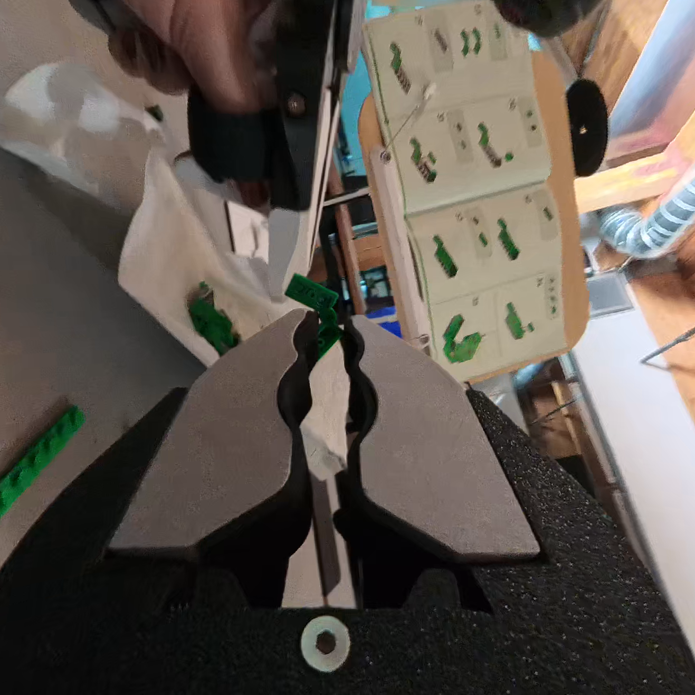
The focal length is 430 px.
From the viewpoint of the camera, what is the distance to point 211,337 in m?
0.224

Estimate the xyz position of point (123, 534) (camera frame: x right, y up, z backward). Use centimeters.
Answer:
(-3.5, -2.9, -6.3)

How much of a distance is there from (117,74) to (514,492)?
324mm

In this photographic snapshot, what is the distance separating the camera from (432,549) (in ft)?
0.210

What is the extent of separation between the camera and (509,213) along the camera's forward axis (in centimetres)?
47.2

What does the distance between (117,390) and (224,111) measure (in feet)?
0.431

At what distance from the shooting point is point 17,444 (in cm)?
13.8

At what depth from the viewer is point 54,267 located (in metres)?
0.172

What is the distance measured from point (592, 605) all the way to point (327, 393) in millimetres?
144

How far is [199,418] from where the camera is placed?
0.279ft

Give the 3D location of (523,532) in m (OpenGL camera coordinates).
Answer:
(0.027, -0.029, -0.067)

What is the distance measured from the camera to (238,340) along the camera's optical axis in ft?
0.587

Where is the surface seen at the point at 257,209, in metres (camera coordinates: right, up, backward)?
(-0.037, 0.055, -0.171)

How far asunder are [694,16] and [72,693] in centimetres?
318.5

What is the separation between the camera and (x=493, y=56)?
451 millimetres

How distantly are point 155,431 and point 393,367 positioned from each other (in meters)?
0.054

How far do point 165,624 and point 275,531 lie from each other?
0.071 feet

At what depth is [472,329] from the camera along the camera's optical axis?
0.487 m
